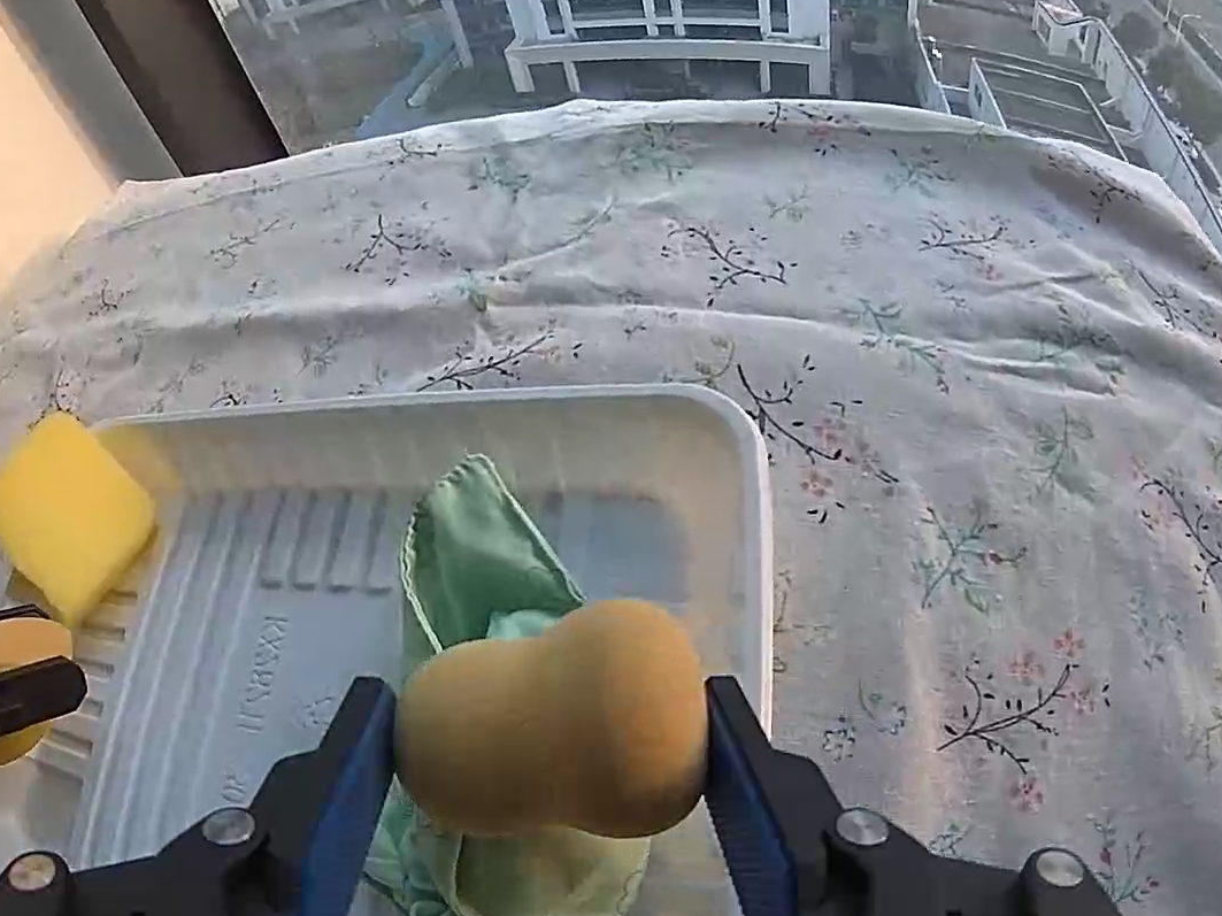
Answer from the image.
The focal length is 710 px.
### Name the side of the sponge block at pixel 64,508 where the gourd-shaped tan sponge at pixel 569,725 isn't, left or right.
left

### Were the photo reflected across its horizontal midline, where would the tray at pixel 224,659 end up, right or left?
left

### Is the gourd-shaped tan sponge's pixel column index in the image lower than the sponge block at pixel 64,508's?
no

